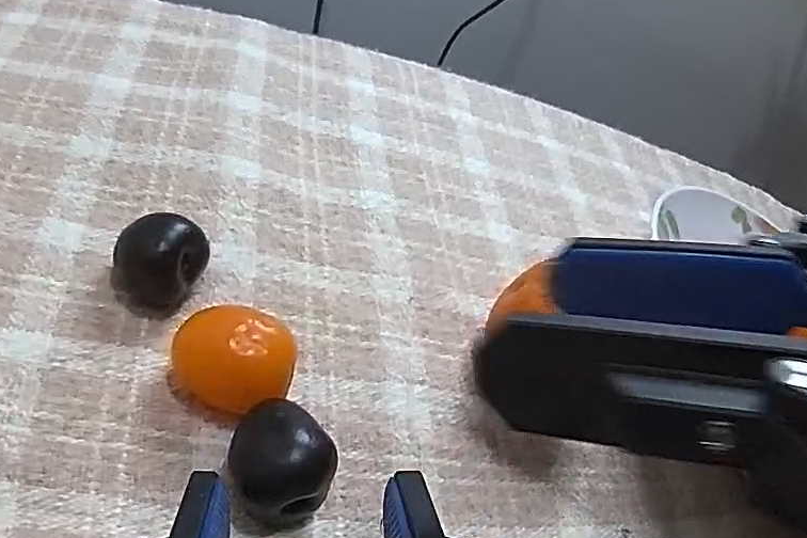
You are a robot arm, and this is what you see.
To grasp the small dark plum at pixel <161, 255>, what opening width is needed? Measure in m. 0.022
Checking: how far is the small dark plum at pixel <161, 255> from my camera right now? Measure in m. 0.153
